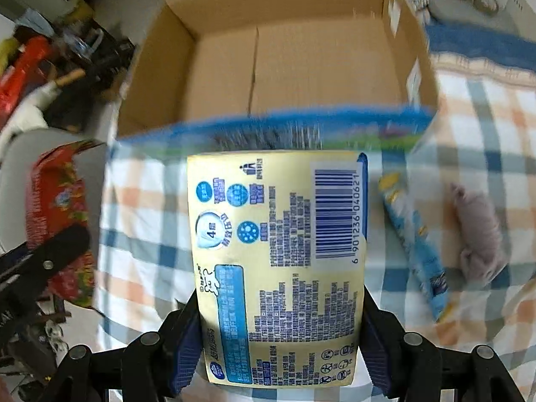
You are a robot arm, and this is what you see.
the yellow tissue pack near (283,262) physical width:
5.7 centimeters
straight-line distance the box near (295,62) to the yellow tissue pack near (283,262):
35.2 centimeters
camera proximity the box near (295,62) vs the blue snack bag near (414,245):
The blue snack bag
